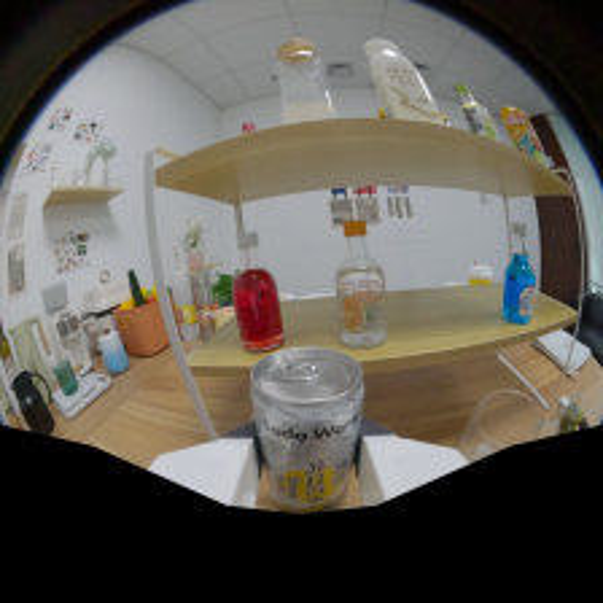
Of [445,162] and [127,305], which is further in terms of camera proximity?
[127,305]

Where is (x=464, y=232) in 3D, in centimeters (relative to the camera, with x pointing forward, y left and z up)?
(171.3, -150.1, 65.0)

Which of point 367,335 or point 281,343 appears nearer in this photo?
point 367,335

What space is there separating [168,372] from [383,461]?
54.4cm

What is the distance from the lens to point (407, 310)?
24.4cm

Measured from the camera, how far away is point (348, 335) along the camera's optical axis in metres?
0.18

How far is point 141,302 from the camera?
0.54 metres

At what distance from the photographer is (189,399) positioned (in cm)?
37.5

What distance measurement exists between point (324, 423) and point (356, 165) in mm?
221

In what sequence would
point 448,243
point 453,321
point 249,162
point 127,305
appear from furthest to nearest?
point 448,243 > point 127,305 > point 453,321 > point 249,162

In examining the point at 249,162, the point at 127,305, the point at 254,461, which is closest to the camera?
the point at 254,461

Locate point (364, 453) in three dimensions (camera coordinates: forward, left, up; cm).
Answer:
(9.2, -3.0, -7.2)

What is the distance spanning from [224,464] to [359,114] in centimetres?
236.9

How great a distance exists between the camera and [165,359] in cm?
54.9

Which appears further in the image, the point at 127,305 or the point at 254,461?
the point at 127,305

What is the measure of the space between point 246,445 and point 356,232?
0.15 metres

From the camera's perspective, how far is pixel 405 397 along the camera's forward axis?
0.32 metres

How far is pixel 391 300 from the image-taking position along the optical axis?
0.29 metres

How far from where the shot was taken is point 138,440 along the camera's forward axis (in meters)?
0.25

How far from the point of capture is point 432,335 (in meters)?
0.18

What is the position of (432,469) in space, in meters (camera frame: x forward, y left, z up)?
(0.059, -0.048, -0.061)

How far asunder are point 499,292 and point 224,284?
4.301 ft

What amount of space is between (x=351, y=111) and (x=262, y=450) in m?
2.36
